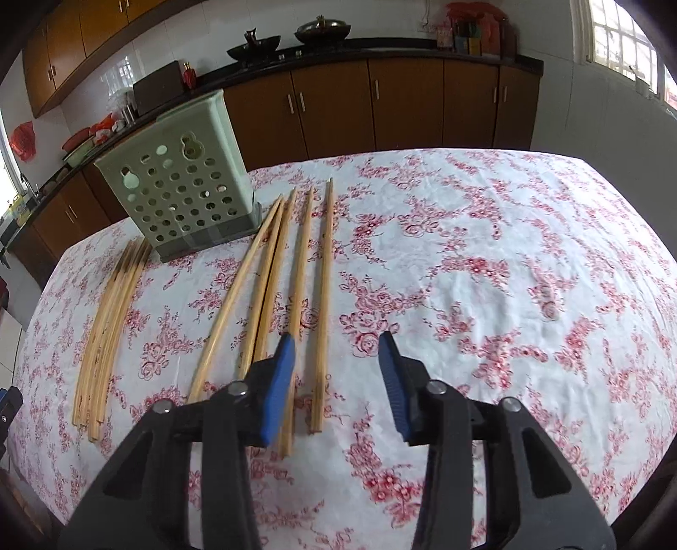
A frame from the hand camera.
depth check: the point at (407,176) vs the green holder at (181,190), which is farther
I think the point at (407,176).
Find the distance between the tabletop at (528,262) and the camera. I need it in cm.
The camera is 18.7 centimetres from the tabletop at (528,262).
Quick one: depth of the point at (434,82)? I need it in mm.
1025 millimetres or so.
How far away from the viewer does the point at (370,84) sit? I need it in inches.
The point at (370,84) sits about 41.0 inches away.
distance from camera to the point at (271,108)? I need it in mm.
I'd say 1081 millimetres.
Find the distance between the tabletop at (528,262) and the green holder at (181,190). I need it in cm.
About 32.1 centimetres.
